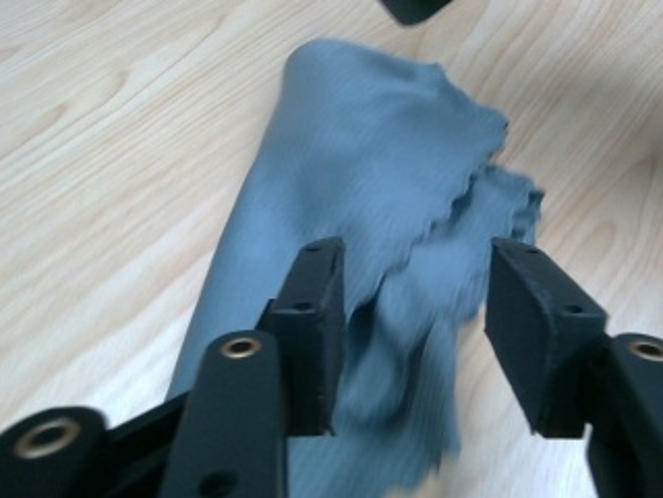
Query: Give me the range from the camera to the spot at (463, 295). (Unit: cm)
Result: The depth is 13.7 centimetres.
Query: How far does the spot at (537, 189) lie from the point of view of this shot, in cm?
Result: About 17.7 centimetres.
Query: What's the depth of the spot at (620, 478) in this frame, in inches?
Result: The depth is 2.3 inches.
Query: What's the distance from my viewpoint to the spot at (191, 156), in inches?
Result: Roughly 7.9 inches.
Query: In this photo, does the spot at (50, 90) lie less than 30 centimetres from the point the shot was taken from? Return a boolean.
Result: True
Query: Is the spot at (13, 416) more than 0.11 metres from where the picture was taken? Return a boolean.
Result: True
